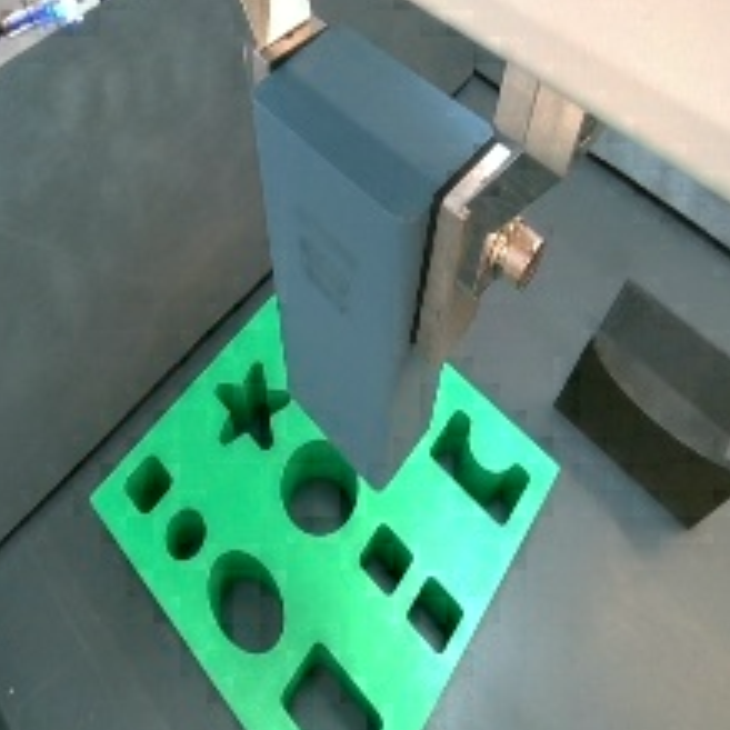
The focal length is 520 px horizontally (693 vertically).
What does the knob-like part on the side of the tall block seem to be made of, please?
It seems to be made of shiny metal.
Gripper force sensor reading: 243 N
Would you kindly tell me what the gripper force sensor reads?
The gripper force sensor reads 243 N.
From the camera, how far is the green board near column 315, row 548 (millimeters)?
336 millimetres
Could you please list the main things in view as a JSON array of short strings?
["green board with shaped holes", "blue-grey block", "metal brackets", "metal knob or connector", "dark block with a curved face", "grey surface", "pale panel"]
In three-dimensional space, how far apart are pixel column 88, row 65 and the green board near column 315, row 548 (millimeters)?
286 millimetres
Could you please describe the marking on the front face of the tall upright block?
There is a faint, darker four-sided outline on its front face.
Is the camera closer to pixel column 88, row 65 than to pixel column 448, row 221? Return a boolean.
False
